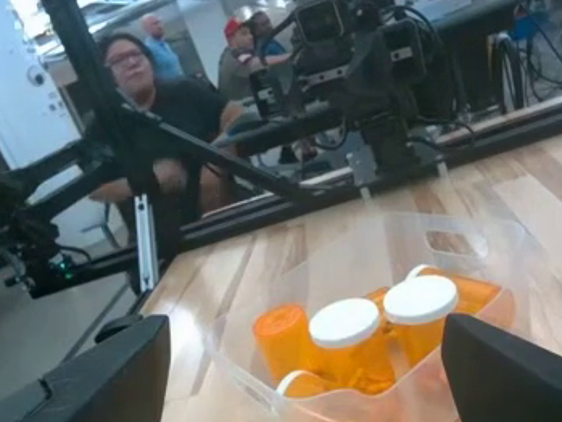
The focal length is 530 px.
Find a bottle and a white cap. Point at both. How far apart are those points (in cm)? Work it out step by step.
Bottle: pixel (355, 364), depth ~ 31.4 cm
White cap: pixel (343, 322), depth ~ 31.8 cm
Difference across the image ~ 2.5 cm
Depth difference = 31.8 - 31.4 = 0.4 cm
Total distance = sqrt(difference across the image**2 + depth difference**2) = sqrt(2.5**2 + 0.4**2) = 2.5 cm
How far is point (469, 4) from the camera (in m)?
1.254
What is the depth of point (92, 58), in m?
0.723
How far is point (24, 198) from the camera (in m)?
0.854
